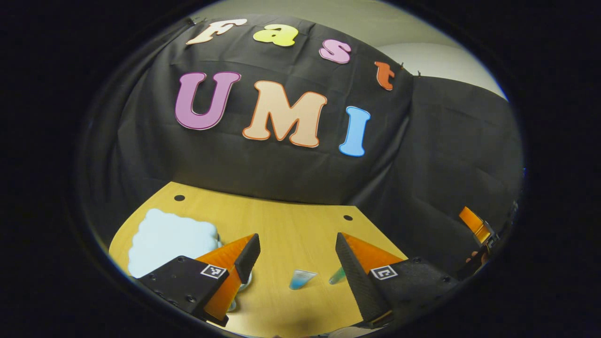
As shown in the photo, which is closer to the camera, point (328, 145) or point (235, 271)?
point (235, 271)

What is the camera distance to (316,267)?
0.436m

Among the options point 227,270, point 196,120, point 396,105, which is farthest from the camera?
point 396,105

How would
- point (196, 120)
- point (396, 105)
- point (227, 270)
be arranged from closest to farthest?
point (227, 270)
point (196, 120)
point (396, 105)

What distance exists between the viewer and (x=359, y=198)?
0.982m

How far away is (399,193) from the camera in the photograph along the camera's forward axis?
0.834 meters

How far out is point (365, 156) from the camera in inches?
33.10

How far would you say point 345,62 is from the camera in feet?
2.053

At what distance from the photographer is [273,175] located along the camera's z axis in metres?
0.766

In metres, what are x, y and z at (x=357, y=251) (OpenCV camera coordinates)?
(0.049, 0.078, 0.105)

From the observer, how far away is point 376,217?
101.0 cm

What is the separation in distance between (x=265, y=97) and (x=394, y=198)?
104.3 cm

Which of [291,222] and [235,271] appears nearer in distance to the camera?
[235,271]

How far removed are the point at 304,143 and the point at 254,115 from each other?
11.36 inches

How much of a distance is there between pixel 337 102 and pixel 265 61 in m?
0.454

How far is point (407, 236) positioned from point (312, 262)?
0.657 m

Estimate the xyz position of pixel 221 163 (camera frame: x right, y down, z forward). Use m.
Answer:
(-0.396, -0.045, 0.677)

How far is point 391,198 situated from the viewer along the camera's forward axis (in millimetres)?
898

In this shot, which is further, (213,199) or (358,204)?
(358,204)

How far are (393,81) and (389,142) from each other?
515mm

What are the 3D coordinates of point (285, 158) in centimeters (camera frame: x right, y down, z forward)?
(-7.4, -7.4, 74.2)

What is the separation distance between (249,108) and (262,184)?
17.28 inches

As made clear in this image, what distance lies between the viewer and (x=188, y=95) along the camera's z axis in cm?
47.4
